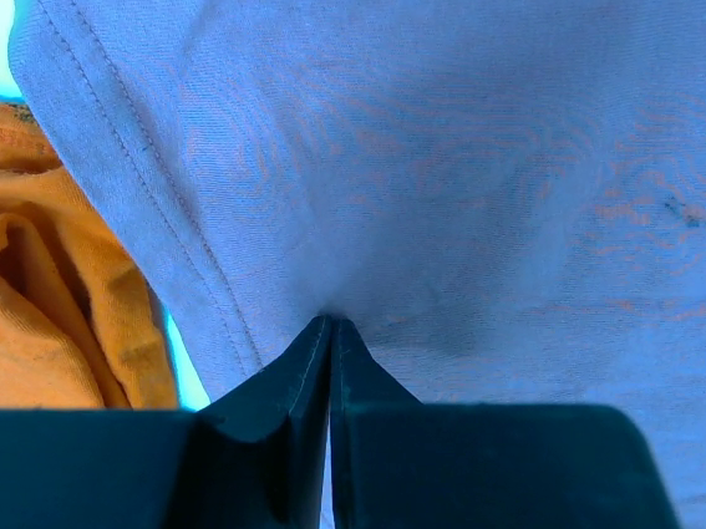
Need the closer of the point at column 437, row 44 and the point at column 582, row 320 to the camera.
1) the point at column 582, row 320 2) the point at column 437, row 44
2

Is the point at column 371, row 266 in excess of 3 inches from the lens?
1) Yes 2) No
1

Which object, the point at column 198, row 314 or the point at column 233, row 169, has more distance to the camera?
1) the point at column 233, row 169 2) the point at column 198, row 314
2

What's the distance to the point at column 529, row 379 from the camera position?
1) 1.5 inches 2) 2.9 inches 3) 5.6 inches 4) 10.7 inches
3

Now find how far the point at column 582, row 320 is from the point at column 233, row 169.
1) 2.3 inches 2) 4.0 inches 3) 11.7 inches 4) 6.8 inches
2

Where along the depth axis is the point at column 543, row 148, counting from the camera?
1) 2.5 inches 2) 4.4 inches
2

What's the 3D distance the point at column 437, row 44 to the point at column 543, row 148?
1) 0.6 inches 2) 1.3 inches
2

